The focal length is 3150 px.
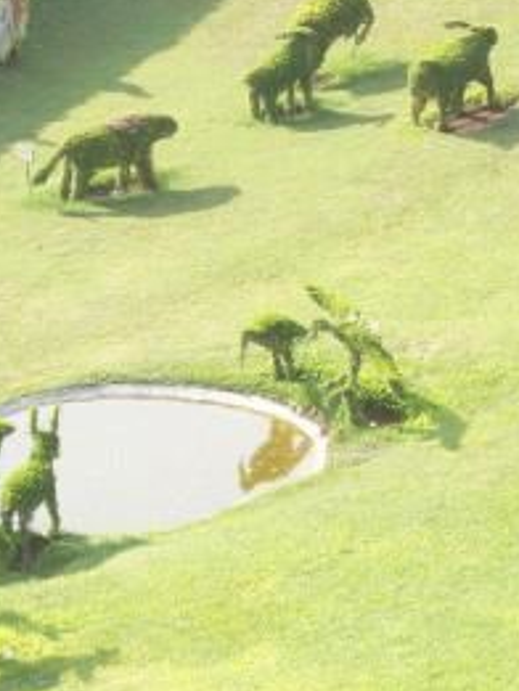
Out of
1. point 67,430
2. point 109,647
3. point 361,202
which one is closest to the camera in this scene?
point 109,647

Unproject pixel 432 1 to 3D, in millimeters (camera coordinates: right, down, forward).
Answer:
(2215, -4397, 40252)

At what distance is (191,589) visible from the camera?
24.2 m

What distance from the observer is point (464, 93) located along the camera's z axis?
36408 mm

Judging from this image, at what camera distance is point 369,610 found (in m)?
23.1

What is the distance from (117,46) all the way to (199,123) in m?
3.52

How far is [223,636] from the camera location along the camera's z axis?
23.2 metres

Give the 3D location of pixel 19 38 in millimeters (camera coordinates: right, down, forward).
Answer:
(-3075, -3942, 40328)

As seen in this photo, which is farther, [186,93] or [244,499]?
[186,93]

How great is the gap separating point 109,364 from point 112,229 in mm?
4791

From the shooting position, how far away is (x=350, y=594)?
23.5 meters

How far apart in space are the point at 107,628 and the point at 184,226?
11010 mm

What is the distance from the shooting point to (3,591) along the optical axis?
81.8ft

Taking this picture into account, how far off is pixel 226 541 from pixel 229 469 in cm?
230

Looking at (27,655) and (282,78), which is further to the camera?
(282,78)

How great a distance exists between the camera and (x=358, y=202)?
34.1 m

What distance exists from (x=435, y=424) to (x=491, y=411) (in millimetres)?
535

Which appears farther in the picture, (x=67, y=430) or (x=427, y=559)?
(x=67, y=430)

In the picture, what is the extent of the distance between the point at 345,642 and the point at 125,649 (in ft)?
5.90

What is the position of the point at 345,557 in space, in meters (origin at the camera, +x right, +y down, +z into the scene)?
(0.67, 1.64, 24.39)

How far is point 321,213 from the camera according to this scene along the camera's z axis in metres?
34.0

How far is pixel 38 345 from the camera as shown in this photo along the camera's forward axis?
30.8m

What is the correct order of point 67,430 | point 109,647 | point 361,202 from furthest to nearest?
point 361,202 > point 67,430 > point 109,647
